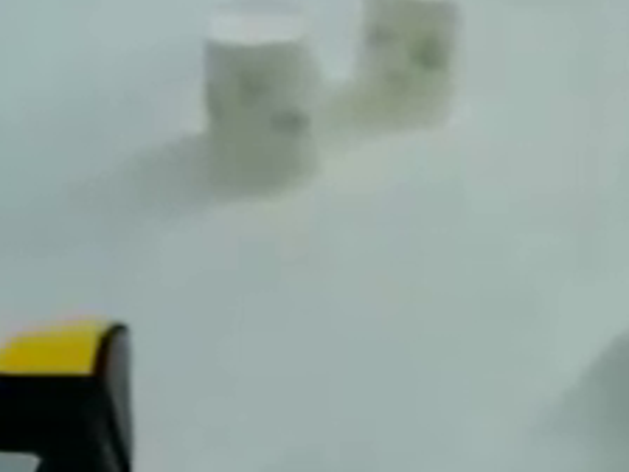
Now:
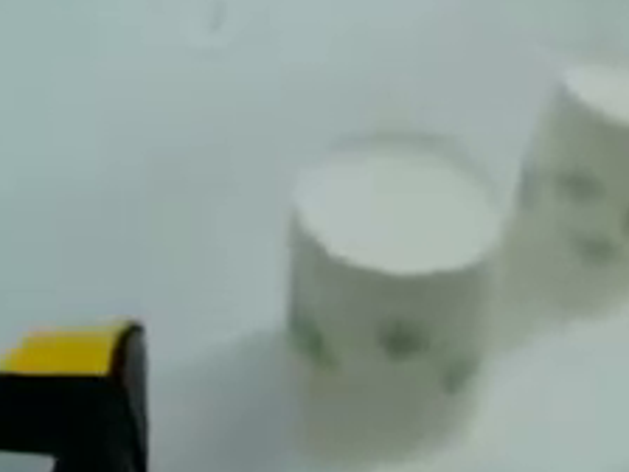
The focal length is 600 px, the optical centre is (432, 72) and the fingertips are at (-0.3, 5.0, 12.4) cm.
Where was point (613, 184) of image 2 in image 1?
[399, 32]
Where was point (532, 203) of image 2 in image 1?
[360, 54]
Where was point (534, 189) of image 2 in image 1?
[361, 45]
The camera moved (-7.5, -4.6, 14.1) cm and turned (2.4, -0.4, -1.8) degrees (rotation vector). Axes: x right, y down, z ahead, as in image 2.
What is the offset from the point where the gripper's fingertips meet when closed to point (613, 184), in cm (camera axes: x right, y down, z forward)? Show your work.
In image 1: (399, 32)
Lens distortion: small
Corrected for the turn = (399, 32) rotated by (-2.4, 0.4, 1.8) degrees = (404, 56)
Shift in x = 404 - 613 = -209 px
Pixels from centre = 404 - 432 = -28 px
Depth = (focal length * move right - pixels from centre * move ahead) / shift = (600 * (-7.5) - (-28) * 14.1) / (-209) = (-4500 - (-394.8)) / (-209) = -4105.2 / (-209) = 19.6 cm
Right of the camera ~ 6.2 cm
Down from the camera ~ 3.8 cm
Offset = (right, down, depth) - fingertips = (6.2, 3.8, 19.6) - (-0.3, 5.0, 12.4) = (6.5, -1.2, 7.2) cm
Between the fingers? no
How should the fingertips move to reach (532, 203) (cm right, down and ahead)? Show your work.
In image 1: (360, 54)
Lens distortion: small
Corrected for the turn = (360, 54) rotated by (-2.4, 0.4, 1.8) degrees = (364, 77)
Shift in x = 364 - 532 = -168 px
Pixels from centre = 364 - 432 = -68 px
Depth = (focal length * move right - pixels from centre * move ahead) / shift = (600 * (-7.5) - (-68) * 14.1) / (-168) = (-4500 - (-958.8)) / (-168) = -3541.2 / (-168) = 21.1 cm
Right of the camera = (x - centre x) * depth / focal length = (532 - 432) * 21.1 / 600 = 3.5 cm
Down from the camera = (y - centre y) * depth / focal length = (203 - 72) * 21.1 / 600 = 4.6 cm
Offset = (right, down, depth) - fingertips = (3.5, 4.6, 21.1) - (-0.3, 5.0, 12.4) = (3.8, -0.4, 8.7) cm
Between the fingers? no
